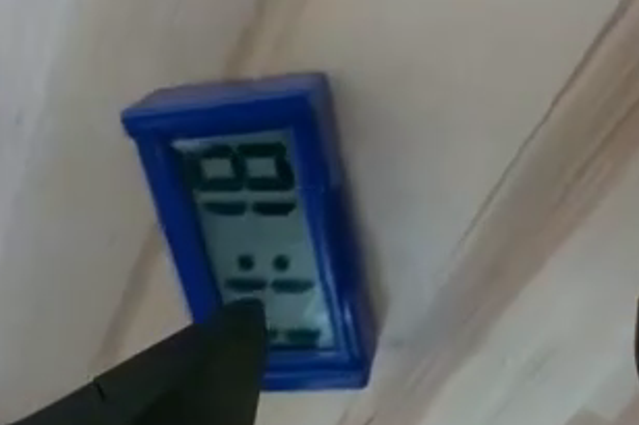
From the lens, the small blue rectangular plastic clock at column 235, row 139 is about 11.7 cm away.
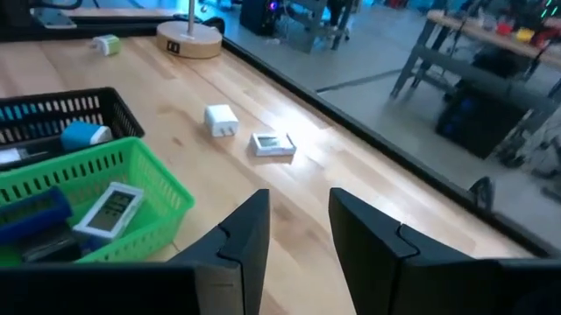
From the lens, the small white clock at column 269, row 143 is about 41.2 cm away.
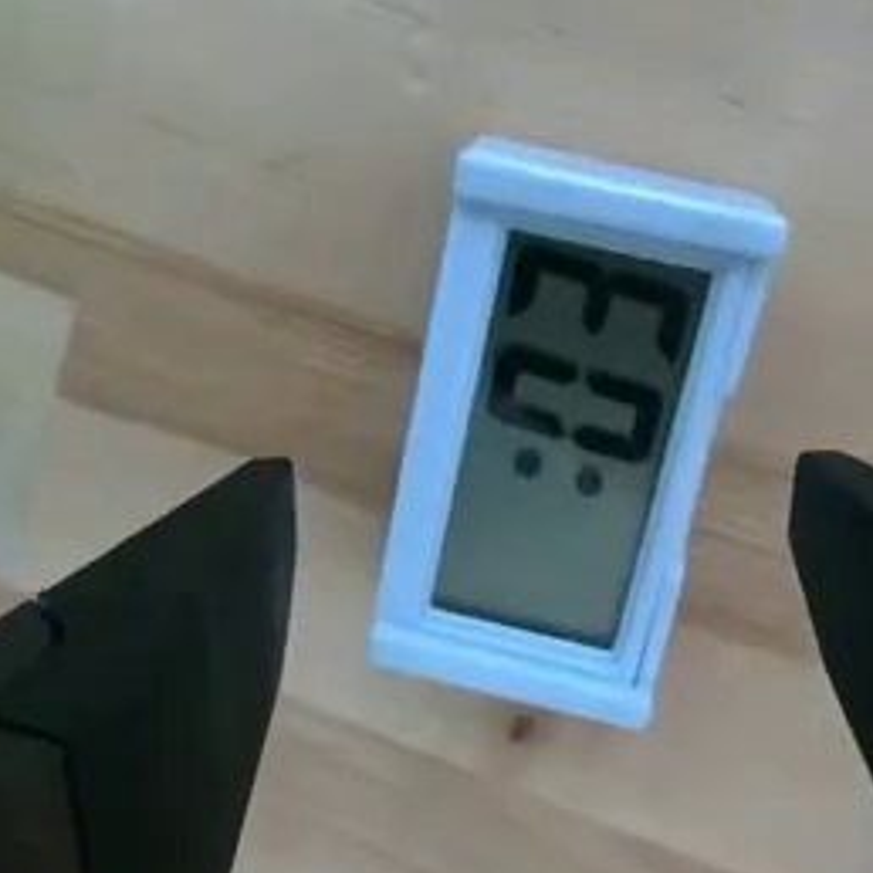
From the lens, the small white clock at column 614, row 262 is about 11.7 cm away.
